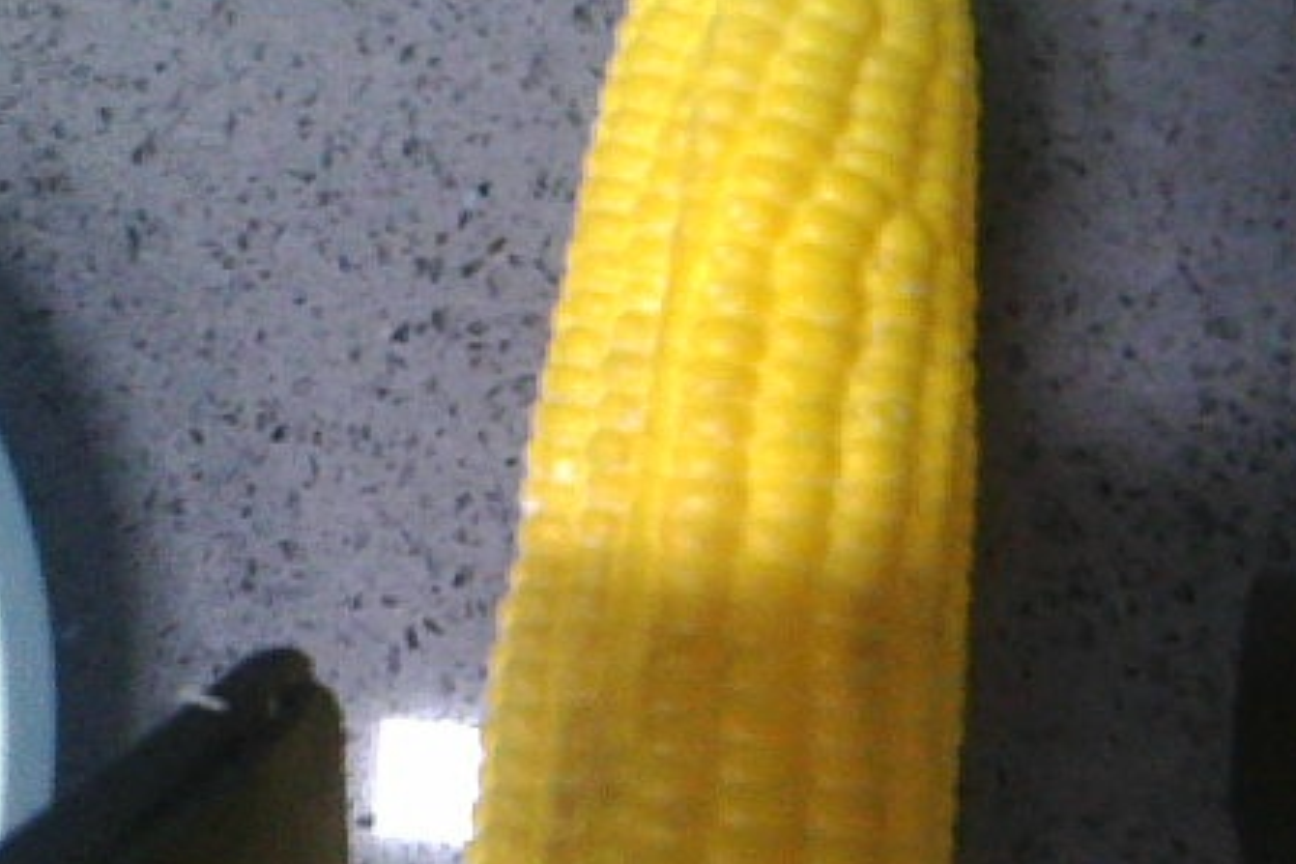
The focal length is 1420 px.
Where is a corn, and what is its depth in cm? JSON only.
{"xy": [711, 850], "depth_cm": 13.3}
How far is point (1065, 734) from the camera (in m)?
0.171
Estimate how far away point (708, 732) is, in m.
0.135
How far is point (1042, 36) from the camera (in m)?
0.182
